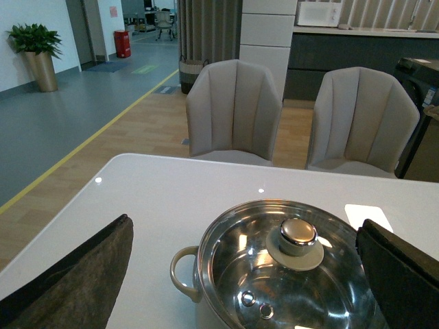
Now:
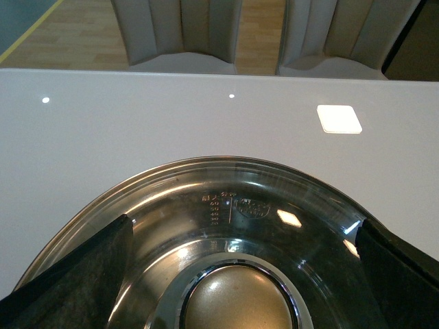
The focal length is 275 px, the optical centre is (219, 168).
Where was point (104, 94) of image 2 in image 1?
[192, 173]
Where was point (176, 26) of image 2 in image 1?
[229, 131]
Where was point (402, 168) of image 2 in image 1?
[396, 234]
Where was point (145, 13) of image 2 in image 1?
[208, 121]
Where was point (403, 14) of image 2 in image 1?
[405, 133]
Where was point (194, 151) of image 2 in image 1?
hidden
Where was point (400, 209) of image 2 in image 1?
hidden
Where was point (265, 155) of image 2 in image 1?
hidden
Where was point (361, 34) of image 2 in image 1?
[374, 145]
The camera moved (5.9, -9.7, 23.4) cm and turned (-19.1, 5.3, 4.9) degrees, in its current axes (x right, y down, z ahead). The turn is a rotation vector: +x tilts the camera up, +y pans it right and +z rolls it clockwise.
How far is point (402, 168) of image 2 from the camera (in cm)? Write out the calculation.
Same point in image 1: (396, 234)
Lens distortion: small
With the camera's turn undone = (396, 234) rotated by (19.1, -5.3, -4.9) degrees = (361, 127)
Disparity in x = 361 - 402 = -41 px
Pixels from centre = 361 - 219 = 142 px
Depth = (focal length · move right - pixels from centre · move ahead) / disparity = (275 · 5.9 - 142 · 23.4) / (-41) = (1622.5 - 3322.8) / (-41) = -1700.3 / (-41) = 41.5 cm
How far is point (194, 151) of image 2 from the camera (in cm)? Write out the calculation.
Same point in image 1: hidden, so can't triangulate
Depth by eye ≈ 42.9 cm
